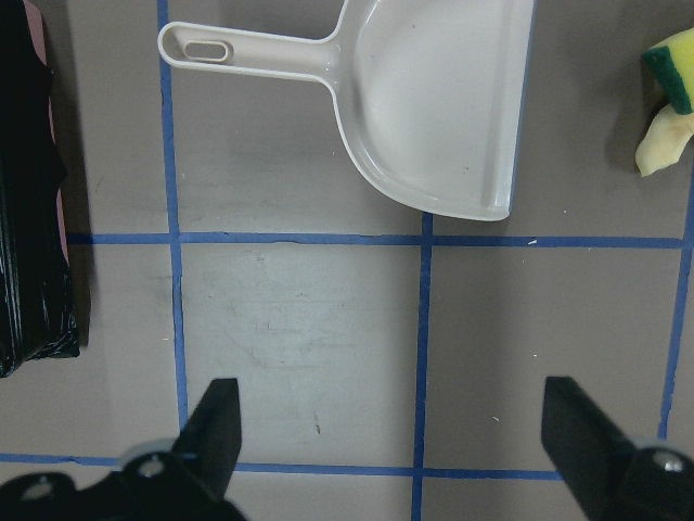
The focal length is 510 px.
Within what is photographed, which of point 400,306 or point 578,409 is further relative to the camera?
point 400,306

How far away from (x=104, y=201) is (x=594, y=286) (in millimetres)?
462

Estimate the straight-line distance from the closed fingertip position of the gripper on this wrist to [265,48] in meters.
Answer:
0.296

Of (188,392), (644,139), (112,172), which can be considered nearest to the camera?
(644,139)

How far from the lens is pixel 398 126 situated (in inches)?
17.60

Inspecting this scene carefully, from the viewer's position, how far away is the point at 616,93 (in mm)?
441

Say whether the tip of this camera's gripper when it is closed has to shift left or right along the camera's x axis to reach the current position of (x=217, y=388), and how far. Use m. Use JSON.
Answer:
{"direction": "left", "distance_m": 0.048}

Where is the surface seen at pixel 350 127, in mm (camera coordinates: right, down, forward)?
(-5, -114, 440)

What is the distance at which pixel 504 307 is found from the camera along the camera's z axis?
1.563ft

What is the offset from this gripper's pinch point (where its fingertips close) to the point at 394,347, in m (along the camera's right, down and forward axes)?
(0.025, 0.046, 0.328)

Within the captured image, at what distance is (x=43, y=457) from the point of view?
0.521 m

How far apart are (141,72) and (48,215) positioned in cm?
15.0

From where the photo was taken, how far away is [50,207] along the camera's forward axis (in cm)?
44.2

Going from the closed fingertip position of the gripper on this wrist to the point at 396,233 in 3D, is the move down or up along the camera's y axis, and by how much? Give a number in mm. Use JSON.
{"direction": "up", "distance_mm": 62}

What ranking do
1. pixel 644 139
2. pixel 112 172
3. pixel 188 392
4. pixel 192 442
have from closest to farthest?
pixel 192 442
pixel 644 139
pixel 112 172
pixel 188 392

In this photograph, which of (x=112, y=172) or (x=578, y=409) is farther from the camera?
(x=112, y=172)

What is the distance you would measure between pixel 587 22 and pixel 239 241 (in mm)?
361

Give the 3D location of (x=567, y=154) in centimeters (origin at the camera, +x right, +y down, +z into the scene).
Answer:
(18.8, -9.3, 45.1)

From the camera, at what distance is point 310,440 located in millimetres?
507

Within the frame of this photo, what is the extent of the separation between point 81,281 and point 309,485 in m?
0.302

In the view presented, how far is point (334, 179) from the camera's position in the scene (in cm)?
46.1

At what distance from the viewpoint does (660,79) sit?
410mm

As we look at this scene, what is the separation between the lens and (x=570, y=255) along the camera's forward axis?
0.466m

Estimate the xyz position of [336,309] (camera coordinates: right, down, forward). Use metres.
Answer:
(-0.018, 0.048, 0.483)

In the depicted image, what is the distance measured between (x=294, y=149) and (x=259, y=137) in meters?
0.033
